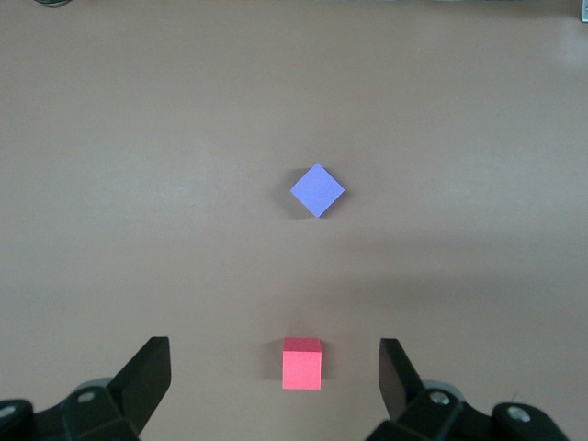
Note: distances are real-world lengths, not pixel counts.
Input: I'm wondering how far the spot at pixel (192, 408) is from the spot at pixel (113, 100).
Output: ~54.4 centimeters.
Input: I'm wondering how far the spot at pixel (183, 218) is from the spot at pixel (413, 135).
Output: ~41.4 centimeters.
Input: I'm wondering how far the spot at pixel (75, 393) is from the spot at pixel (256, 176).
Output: ~51.3 centimeters.
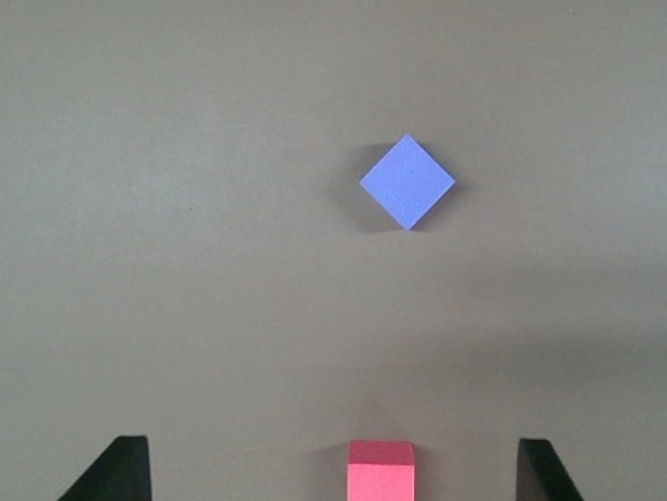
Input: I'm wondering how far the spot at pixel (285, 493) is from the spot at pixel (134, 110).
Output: ~40.3 centimeters.
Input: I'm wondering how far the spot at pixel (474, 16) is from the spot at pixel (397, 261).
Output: ~24.7 centimeters.
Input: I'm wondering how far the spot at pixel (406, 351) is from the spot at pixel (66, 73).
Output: ~42.4 centimeters.
